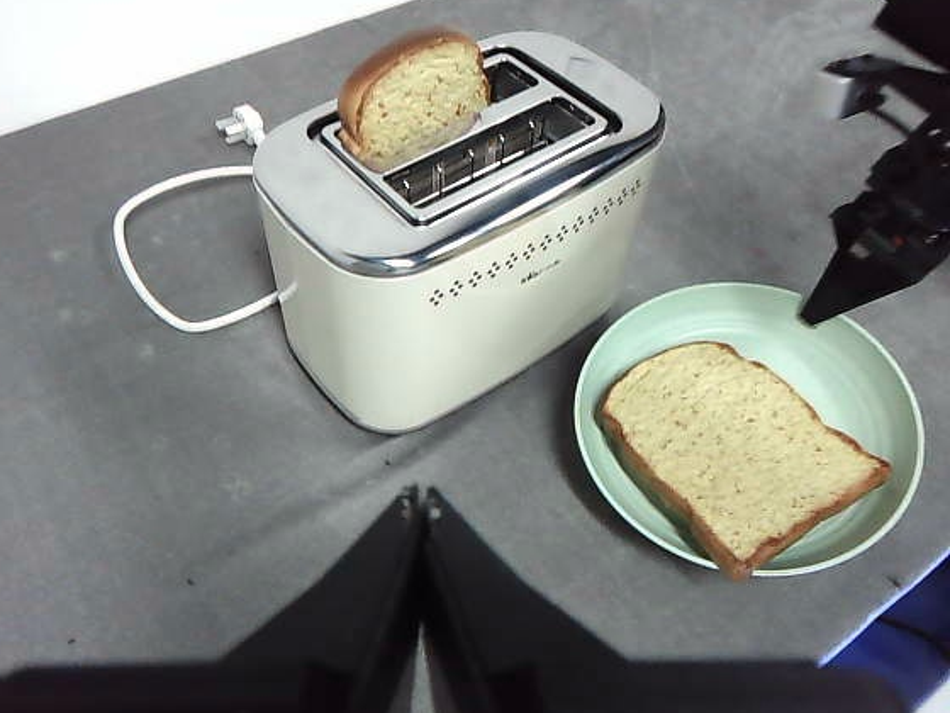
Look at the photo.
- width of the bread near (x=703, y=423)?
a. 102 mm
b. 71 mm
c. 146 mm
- c.
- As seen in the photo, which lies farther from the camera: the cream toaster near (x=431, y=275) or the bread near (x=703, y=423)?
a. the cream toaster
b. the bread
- b.
